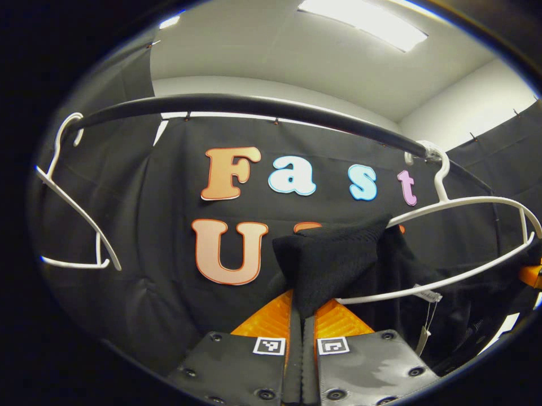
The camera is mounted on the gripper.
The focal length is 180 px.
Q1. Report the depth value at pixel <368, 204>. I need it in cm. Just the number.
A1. 77.6

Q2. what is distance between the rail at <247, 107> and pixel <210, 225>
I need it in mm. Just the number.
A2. 628

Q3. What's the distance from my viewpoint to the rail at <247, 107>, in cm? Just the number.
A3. 13.3

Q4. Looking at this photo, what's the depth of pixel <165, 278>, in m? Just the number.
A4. 0.599

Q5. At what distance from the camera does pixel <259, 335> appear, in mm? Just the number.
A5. 71

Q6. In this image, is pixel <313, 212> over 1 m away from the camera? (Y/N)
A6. N

